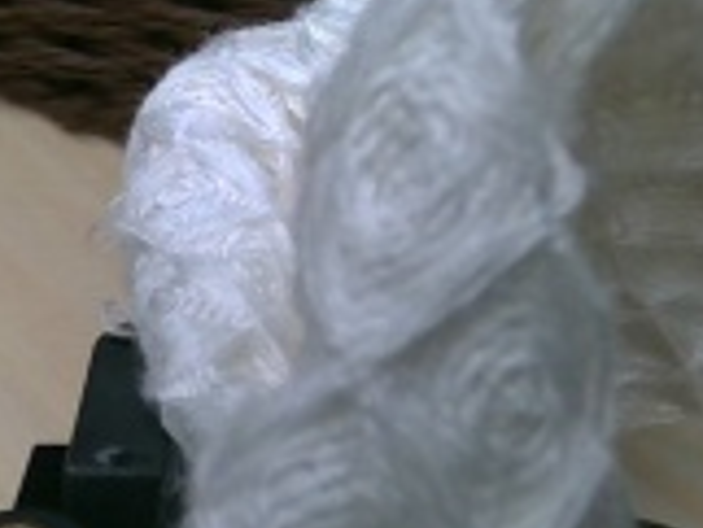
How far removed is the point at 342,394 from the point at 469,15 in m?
0.025

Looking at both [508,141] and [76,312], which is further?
[76,312]

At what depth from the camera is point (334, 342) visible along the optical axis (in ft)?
0.202

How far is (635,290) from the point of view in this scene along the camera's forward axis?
0.080 meters

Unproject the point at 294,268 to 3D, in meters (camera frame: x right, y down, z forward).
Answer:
(-0.004, 0.000, 0.066)

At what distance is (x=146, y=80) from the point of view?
190 mm

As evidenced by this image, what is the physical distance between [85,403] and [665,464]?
0.118m

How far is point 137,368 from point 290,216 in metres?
0.031

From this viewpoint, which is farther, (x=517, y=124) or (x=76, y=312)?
(x=76, y=312)

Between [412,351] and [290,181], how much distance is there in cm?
2.2

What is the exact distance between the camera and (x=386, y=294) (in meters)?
0.061

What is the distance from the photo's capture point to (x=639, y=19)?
6.4 centimetres

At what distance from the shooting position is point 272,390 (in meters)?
0.065

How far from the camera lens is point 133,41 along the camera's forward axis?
0.185 meters

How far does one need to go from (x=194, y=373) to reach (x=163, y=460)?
1.8cm

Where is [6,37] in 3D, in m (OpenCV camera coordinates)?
(-0.074, -0.049, 0.197)

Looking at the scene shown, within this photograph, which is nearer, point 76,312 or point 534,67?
point 534,67

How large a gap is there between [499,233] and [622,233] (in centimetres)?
1.9

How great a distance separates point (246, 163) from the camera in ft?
0.253

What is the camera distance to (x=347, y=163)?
0.207 ft

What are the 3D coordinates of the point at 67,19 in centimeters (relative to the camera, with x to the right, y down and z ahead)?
(-5.7, -4.9, 18.7)
